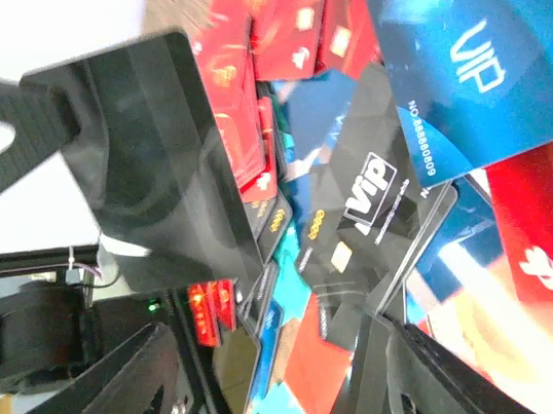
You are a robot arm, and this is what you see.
To move the view from the blue VIP card at (493, 79) over to the glossy black card at (148, 161), should the camera pan left or right?
left
Wedging a spacer between the blue VIP card at (493, 79) and the glossy black card at (148, 161), should it be placed just left or right of the blue VIP card at (493, 79) in the image?
left
After turning the picture upside down, would the glossy black card at (148, 161) end up nearer the bottom edge than the blue VIP card at (493, 79)?
no
